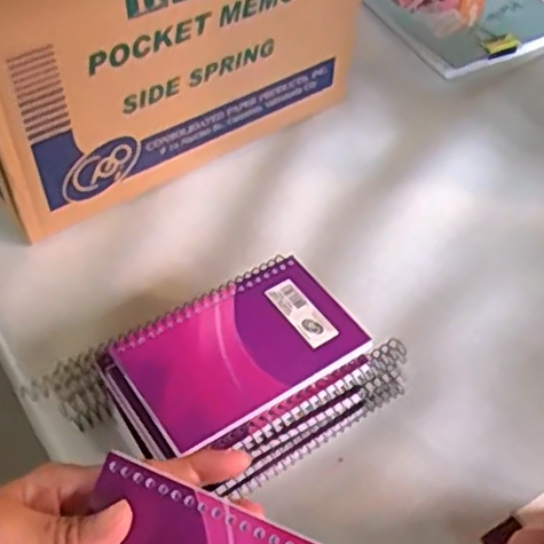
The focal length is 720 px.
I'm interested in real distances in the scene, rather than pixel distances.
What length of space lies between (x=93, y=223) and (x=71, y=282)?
5.3cm

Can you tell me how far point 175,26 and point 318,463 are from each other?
11.55 inches

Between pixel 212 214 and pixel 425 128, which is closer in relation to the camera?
pixel 212 214

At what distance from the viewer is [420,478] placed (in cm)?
42.4

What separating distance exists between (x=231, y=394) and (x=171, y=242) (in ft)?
0.573

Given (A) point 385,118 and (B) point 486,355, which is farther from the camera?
(A) point 385,118

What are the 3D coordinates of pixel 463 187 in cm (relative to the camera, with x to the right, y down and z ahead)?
(15.4, -6.8, 58.1)

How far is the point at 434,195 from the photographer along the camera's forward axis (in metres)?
0.575

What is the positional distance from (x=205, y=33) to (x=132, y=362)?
23.3 cm

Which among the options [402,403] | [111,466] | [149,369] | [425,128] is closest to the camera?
[111,466]

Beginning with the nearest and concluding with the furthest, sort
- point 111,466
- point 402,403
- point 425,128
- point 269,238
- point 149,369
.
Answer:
point 111,466 < point 149,369 < point 402,403 < point 269,238 < point 425,128

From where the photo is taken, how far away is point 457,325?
1.643 feet

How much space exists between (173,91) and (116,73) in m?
0.051

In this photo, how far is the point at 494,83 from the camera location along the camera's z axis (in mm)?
669

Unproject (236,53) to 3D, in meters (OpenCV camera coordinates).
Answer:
(-0.026, -0.156, 0.525)

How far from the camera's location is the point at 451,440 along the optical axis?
44.1cm

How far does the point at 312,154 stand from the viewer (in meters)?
0.597

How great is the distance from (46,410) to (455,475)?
0.814ft

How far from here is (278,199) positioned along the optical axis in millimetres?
564

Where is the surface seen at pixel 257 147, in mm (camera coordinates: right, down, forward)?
(-12, -102, 597)

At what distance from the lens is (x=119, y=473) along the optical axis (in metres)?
0.286

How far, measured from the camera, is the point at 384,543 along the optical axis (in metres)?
0.398

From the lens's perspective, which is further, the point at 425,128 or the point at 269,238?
the point at 425,128
